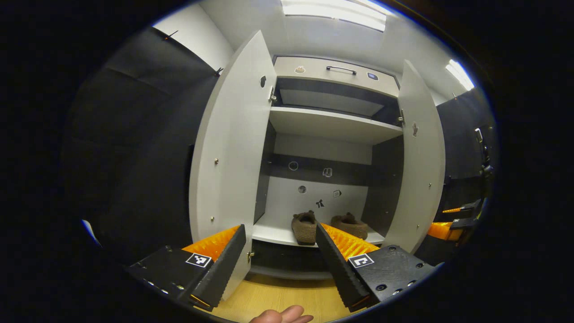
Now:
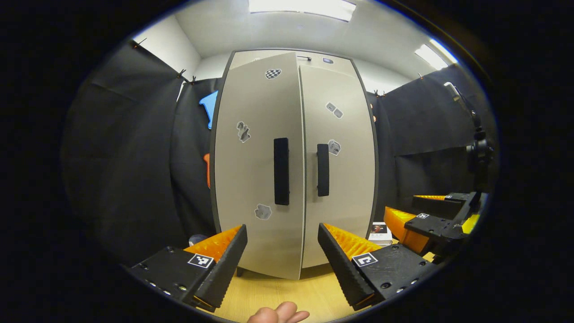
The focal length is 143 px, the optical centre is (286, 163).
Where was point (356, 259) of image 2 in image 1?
on the gripper
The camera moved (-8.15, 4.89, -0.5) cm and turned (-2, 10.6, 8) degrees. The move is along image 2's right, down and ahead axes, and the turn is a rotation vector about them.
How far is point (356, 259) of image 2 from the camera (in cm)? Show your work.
Match in image 1: it moves with the camera, so can't triangulate
Estimated depth: about 6.2 cm
